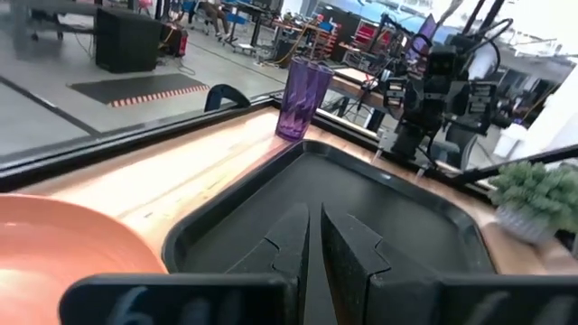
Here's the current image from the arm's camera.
Ignoring sideways offset, the tray near column 312, row 175 is ahead of the fingertips along the tool axis by 381mm.
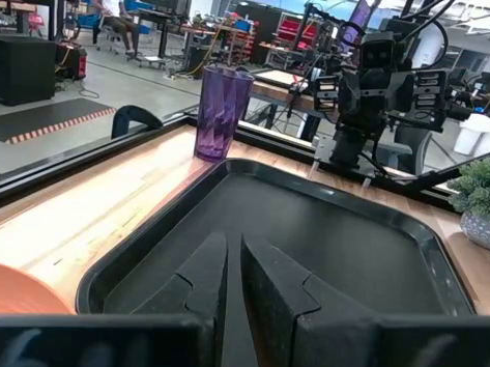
Ignoring sideways offset, the tray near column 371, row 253 is ahead of the fingertips along the tool axis by 299mm.
